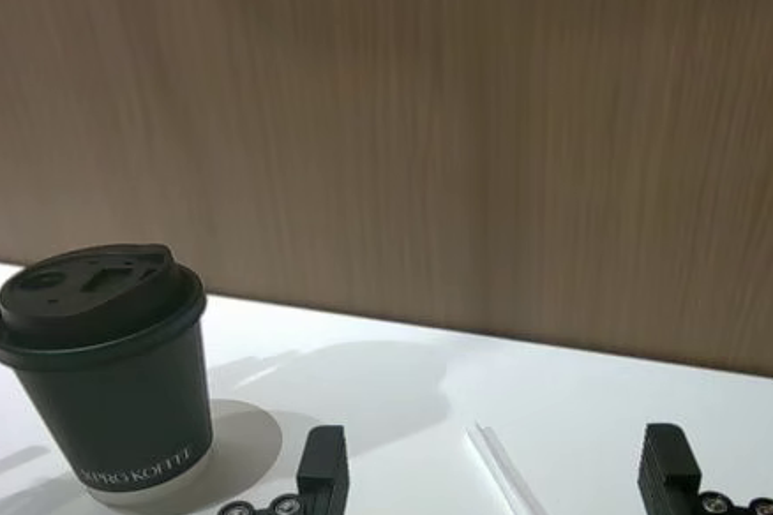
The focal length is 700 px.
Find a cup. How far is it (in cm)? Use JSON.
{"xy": [113, 383], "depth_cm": 28.3}
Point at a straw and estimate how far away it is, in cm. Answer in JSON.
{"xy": [526, 505], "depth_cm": 32.6}
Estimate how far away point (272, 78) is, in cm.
41.9
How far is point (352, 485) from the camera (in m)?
0.339
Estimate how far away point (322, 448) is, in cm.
16.8
